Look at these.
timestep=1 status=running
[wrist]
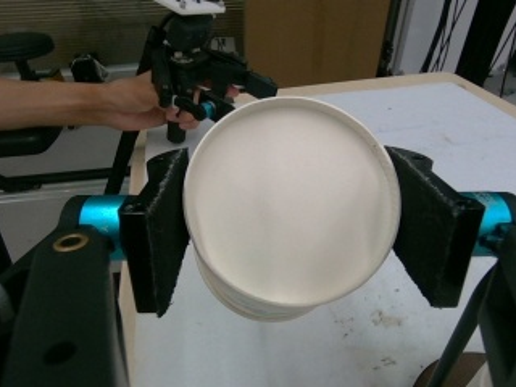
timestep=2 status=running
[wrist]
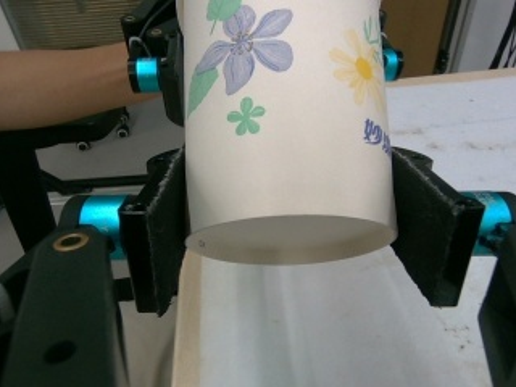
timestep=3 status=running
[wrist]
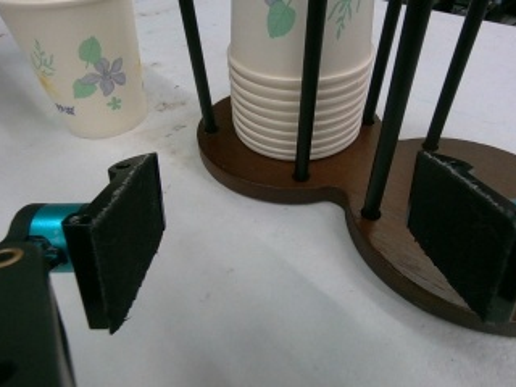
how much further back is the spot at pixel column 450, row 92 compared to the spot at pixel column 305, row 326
33 mm.
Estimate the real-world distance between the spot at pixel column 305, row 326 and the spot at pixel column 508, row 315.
69 mm.
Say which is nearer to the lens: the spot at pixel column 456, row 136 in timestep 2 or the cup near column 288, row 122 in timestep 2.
The cup near column 288, row 122 in timestep 2.
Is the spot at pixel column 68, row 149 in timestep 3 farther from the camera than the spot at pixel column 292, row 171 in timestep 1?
Yes.
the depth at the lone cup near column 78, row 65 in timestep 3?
183 mm.
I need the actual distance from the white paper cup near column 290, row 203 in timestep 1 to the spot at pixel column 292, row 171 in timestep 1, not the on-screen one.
9 mm.
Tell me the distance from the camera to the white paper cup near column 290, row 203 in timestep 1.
93 mm.
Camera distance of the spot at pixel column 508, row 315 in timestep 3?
74 mm.
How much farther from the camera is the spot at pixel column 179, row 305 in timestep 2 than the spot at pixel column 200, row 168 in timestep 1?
135 mm.
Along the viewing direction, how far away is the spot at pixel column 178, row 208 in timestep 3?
174 mm.
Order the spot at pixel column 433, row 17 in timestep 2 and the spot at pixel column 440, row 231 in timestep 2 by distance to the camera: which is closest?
The spot at pixel column 440, row 231 in timestep 2.
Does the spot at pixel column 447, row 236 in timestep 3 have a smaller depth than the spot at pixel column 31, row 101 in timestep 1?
Yes.
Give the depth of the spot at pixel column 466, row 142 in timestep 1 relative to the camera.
438 mm.
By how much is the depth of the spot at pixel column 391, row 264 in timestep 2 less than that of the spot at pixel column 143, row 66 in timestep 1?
144 mm.
